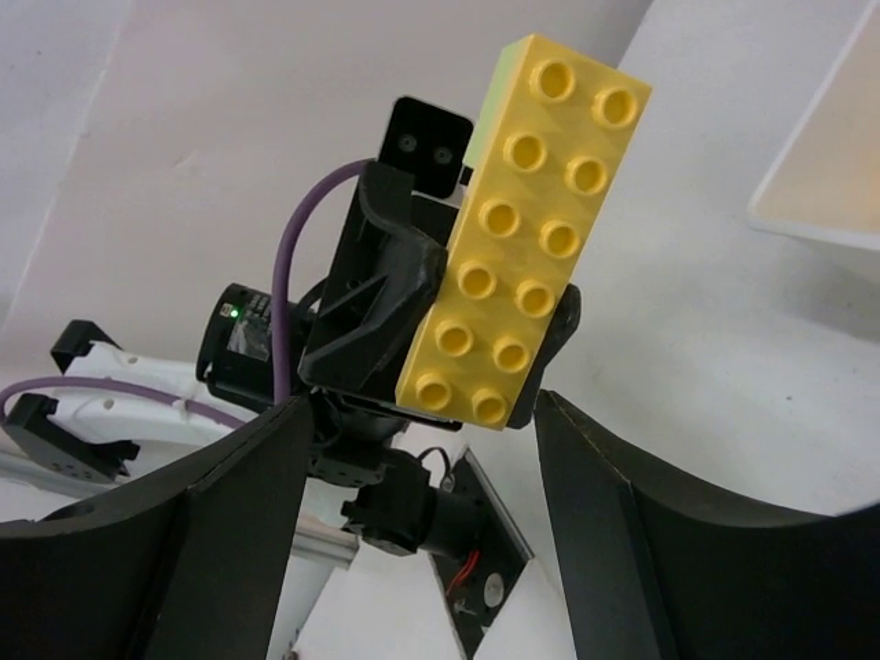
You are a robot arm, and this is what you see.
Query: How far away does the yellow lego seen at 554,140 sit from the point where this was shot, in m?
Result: 0.128 meters
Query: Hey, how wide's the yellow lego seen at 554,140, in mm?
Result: 32 millimeters
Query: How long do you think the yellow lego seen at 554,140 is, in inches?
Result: 3.7 inches
